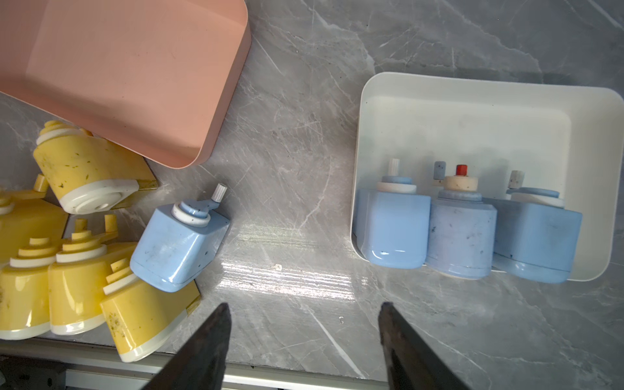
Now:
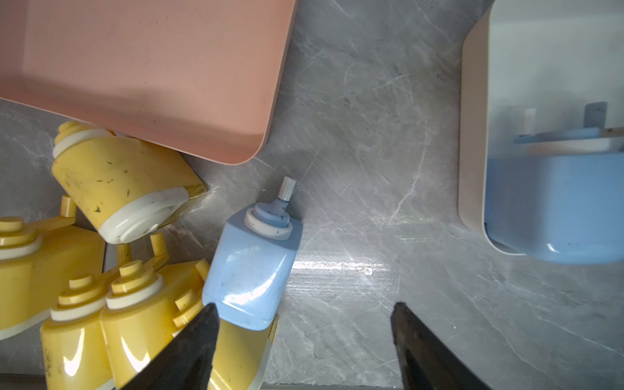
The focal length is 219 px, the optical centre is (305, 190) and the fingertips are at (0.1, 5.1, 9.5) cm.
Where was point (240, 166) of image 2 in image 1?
[186, 170]
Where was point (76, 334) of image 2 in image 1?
[27, 279]
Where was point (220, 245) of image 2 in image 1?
[149, 224]
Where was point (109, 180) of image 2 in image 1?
[74, 166]
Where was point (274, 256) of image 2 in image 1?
[187, 236]
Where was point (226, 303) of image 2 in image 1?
[145, 266]
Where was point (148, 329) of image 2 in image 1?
[85, 281]
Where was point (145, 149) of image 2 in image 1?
[109, 148]
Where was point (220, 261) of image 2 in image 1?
[146, 236]
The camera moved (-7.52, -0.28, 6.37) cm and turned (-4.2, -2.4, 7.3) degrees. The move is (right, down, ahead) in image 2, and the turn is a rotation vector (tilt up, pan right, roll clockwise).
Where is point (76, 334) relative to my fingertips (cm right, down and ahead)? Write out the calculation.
Match in image 1: (27, 279)
Lens distortion: small
Corrected for the turn = (27, 279) rotated by (4.2, 2.4, -7.3) degrees = (69, 288)
Parallax in y = 288 - 334 = -46 px
Pixels from centre = 288 - 190 = 98 px
Depth = (focal length × move down - pixels from centre × move ahead) / parallax = (219 × (-0.28) - 98 × 6.37) / (-46) = (-61.32 - 624.26) / (-46) = -685.58 / (-46) = 14.9 cm
Right of the camera ≈ -15.6 cm
Down from the camera ≈ 9.2 cm
From the fingertips = (right, down, depth) - fingertips = (-15.6, 9.2, 14.9) - (0.1, 5.1, 9.5) = (-15.7, 4.1, 5.4) cm
Between the fingers? no
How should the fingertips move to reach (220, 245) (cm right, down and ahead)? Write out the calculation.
Match in image 1: (149, 224)
Lens distortion: small
Corrected for the turn = (149, 224) rotated by (4.2, 2.4, -7.3) degrees = (168, 225)
Parallax in x = 168 - 220 = -52 px
Pixels from centre = 168 - 305 = -137 px
Depth = (focal length × move right - pixels from centre × move ahead) / parallax = (219 × (-7.52) - (-137) × 6.37) / (-52) = (-1646.88 - (-872.69)) / (-52) = -774.19 / (-52) = 14.9 cm
Right of the camera ≈ -5.8 cm
Down from the camera ≈ 3.5 cm
From the fingertips = (right, down, depth) - fingertips = (-5.8, 3.5, 14.9) - (0.1, 5.1, 9.5) = (-5.9, -1.6, 5.4) cm
Between the fingers? no
